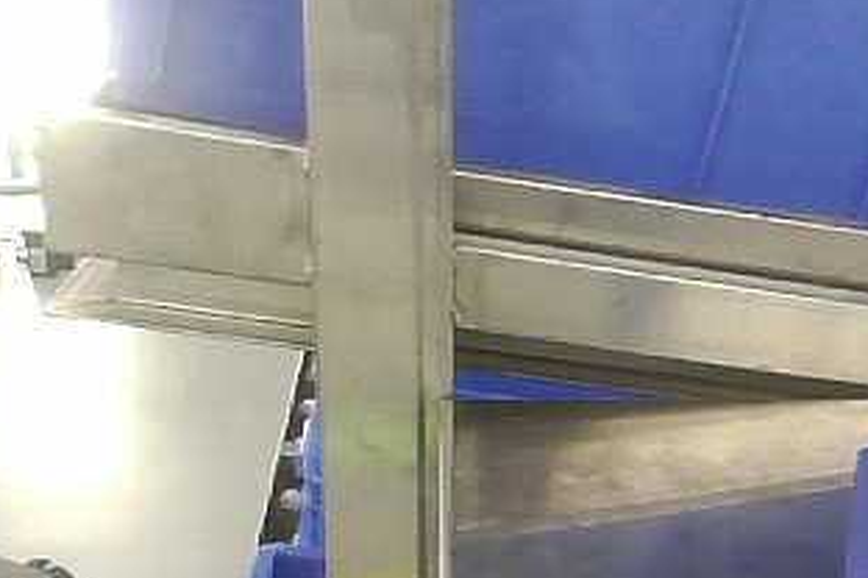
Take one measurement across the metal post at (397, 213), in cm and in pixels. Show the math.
True size ~ 6.1 cm
Endpoints: (312, 214), (448, 213)
Apparent size = sqrt((448 - 312)**2 + (214 - 213)**2) = 136 px
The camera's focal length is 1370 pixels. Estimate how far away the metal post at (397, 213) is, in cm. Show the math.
Depth = focal length * true size / apparent size = 1370 * 6.1 / 136 = 61.4 cm
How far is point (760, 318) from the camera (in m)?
0.661
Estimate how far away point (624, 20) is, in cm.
71.3
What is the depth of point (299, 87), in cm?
68.2
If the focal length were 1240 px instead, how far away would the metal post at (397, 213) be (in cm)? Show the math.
Depth = focal length * true size / apparent size = 1240 * 6.1 / 136 = 55.6 cm
